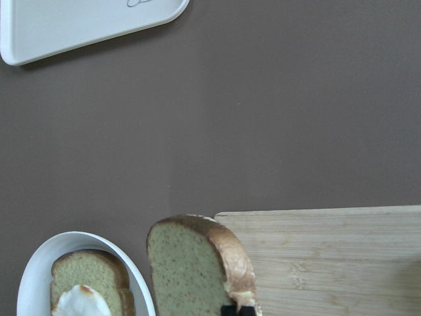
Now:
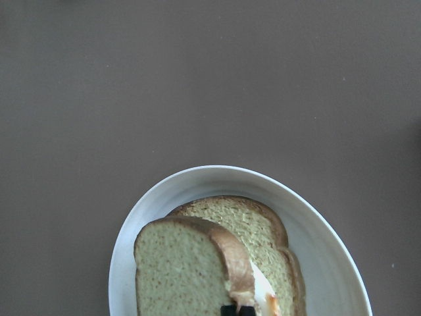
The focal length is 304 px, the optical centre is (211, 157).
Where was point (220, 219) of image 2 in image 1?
[88, 266]
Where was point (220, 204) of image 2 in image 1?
[89, 257]
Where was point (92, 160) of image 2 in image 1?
[17, 205]
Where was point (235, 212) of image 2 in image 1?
[96, 263]
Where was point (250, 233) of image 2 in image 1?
[103, 278]
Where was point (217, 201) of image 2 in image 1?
[87, 254]
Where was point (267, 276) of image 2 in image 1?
[109, 307]
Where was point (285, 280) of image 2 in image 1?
[118, 310]
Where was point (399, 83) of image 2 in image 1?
[194, 196]
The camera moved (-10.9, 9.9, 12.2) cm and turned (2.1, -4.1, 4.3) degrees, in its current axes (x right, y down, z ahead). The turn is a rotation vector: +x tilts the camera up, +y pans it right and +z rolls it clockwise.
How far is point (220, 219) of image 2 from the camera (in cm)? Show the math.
Match in image 1: (88, 266)
Lens distortion: small
Without the rotation = (88, 266) rotated by (-2.1, 4.1, -4.3) degrees = (120, 284)
Disparity in x = 120 - 220 = -100 px
Pixels from centre = 120 - 211 = -91 px
Depth = (focal length * move right - pixels from centre * move ahead) / disparity = (304 * (-10.9) - (-91) * 12.2) / (-100) = (-3313.6 - (-1110.2)) / (-100) = -2203.4 / (-100) = 22.0 cm
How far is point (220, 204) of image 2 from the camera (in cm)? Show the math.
Match in image 1: (89, 257)
Lens distortion: small
Without the rotation = (89, 257) rotated by (-2.1, 4.1, -4.3) degrees = (120, 275)
Disparity in x = 120 - 220 = -100 px
Pixels from centre = 120 - 211 = -91 px
Depth = (focal length * move right - pixels from centre * move ahead) / disparity = (304 * (-10.9) - (-91) * 12.2) / (-100) = (-3313.6 - (-1110.2)) / (-100) = -2203.4 / (-100) = 22.0 cm
